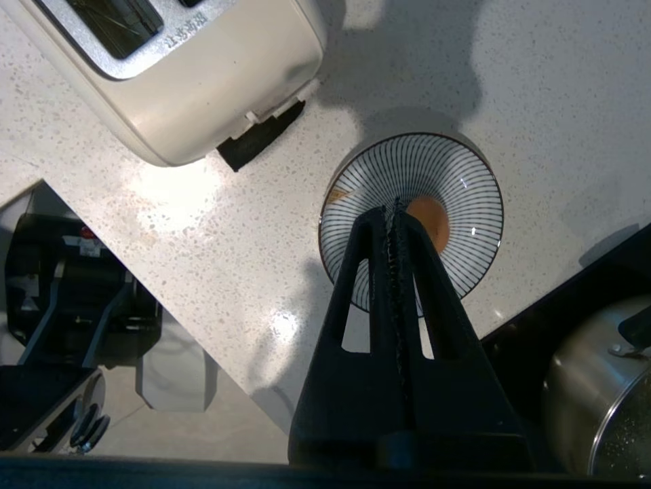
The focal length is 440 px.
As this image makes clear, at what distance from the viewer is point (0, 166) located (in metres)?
0.361

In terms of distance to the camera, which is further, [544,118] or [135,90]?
[544,118]

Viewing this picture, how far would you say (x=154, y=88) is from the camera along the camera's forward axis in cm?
20.7

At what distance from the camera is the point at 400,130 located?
1.296 ft

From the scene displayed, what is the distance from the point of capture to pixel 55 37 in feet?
0.647

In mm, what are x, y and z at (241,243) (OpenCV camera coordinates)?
(-80, -1, 413)

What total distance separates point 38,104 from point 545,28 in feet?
1.421

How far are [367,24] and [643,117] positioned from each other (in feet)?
0.978

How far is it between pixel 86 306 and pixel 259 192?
782 mm

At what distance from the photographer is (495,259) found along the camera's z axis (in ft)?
1.515

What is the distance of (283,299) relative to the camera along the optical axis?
0.437 meters

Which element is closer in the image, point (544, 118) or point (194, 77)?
point (194, 77)

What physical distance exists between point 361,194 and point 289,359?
189 millimetres

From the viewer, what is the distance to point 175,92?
0.690 feet

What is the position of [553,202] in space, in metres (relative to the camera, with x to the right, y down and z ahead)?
(0.236, -0.043, 0.446)

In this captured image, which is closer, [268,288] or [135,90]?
[135,90]

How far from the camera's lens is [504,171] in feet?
1.401

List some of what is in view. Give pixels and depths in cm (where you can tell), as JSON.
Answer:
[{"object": "striped bowl", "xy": [451, 170], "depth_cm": 40.1}, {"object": "egg", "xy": [429, 220]}]
